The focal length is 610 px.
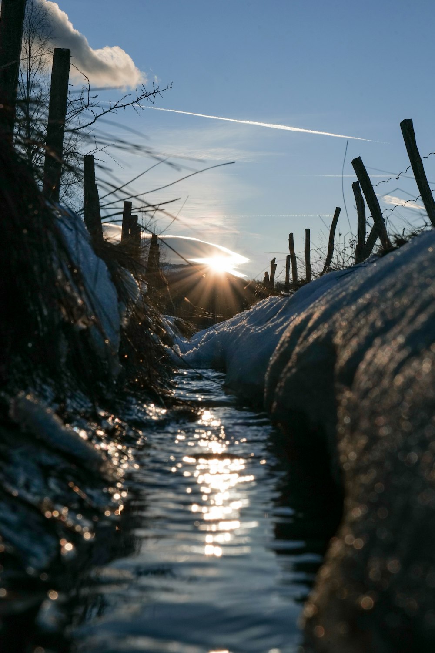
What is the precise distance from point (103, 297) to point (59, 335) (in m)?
0.84

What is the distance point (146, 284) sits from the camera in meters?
4.40

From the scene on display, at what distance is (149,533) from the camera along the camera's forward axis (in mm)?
1776

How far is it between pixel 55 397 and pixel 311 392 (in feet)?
3.47

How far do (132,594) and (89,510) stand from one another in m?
0.47

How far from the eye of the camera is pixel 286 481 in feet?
7.75

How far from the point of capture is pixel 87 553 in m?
1.58

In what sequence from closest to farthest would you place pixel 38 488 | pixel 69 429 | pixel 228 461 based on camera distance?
pixel 38 488
pixel 69 429
pixel 228 461

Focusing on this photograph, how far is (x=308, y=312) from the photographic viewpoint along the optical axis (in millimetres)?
3320

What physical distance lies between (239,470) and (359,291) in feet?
3.12

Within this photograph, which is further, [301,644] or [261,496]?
[261,496]

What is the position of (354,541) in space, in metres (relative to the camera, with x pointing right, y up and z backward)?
(0.27, -0.42, -1.20)

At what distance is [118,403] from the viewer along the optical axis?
10.4ft

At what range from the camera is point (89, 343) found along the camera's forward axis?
2.94 metres

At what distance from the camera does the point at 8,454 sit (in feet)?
5.62

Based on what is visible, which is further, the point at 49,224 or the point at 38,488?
the point at 49,224

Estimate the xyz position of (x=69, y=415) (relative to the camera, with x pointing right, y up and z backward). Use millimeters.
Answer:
(-574, -346, -2354)

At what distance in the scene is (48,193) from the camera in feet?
10.6

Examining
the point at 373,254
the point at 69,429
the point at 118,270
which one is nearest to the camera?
the point at 69,429

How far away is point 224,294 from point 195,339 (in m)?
21.8

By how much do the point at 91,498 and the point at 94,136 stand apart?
1428 millimetres

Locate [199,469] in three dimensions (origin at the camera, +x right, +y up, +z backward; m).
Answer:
(-0.07, -0.58, -2.46)

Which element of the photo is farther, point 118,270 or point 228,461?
point 118,270
